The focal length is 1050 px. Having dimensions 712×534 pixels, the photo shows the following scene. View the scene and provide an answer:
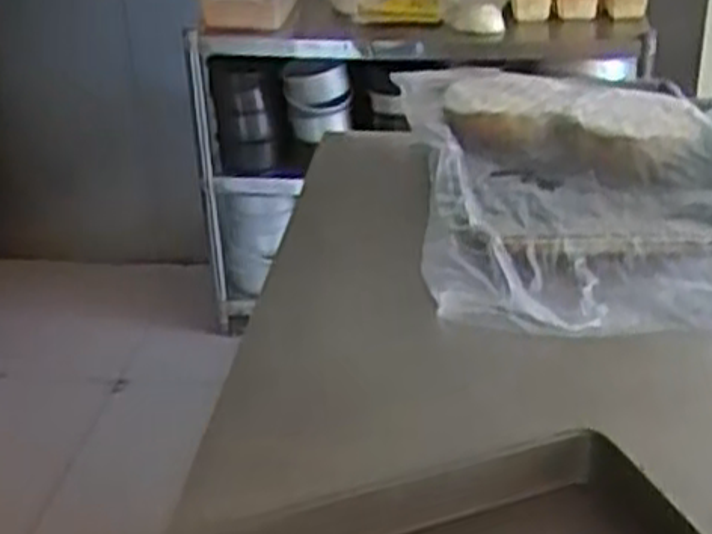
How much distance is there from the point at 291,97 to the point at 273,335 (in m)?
1.244

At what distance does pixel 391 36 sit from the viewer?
250.8cm

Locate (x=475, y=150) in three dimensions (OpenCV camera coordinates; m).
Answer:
(0.178, -0.174, 1.562)

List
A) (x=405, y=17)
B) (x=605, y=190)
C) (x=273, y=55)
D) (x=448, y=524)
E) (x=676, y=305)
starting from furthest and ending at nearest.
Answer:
(x=405, y=17) > (x=273, y=55) > (x=605, y=190) > (x=676, y=305) > (x=448, y=524)

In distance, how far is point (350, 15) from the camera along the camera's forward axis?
2.704m

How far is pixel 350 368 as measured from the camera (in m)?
1.287

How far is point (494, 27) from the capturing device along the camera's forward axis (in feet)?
8.153

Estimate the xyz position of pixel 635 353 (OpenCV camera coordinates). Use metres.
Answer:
(0.306, 0.095, 1.147)

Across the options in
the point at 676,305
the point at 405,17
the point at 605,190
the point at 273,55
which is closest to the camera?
the point at 676,305

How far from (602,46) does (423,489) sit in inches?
69.50

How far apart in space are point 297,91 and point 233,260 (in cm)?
47.1

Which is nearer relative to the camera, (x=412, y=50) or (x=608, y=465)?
(x=608, y=465)

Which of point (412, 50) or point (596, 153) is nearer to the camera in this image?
point (596, 153)

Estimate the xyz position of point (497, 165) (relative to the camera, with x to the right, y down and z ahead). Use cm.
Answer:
(20.9, -15.1, 155.5)

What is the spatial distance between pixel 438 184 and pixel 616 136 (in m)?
0.334

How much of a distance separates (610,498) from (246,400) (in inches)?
19.11

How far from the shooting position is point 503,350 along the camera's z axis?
1.210 metres

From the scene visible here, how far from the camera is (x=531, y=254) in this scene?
1.287 metres

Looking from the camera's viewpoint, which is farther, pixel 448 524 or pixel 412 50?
pixel 412 50

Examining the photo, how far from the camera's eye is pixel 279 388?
50.25 inches

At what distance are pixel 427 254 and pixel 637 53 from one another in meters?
1.350

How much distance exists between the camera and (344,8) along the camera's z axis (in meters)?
2.688

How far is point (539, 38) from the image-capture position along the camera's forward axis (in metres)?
2.451
